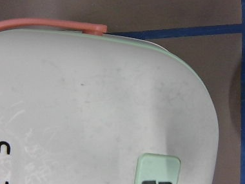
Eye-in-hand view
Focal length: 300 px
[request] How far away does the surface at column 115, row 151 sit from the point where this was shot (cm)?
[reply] 17.7 cm or so.
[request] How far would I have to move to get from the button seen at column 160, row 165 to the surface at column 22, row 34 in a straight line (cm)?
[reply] Best guess: 11.5 cm.
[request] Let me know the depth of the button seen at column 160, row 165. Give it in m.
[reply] Around 0.177 m.
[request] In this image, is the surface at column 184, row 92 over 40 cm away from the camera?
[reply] No.
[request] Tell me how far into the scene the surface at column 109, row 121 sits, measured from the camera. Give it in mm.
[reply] About 174 mm from the camera.
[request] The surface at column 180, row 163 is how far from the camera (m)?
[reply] Close to 0.178 m.
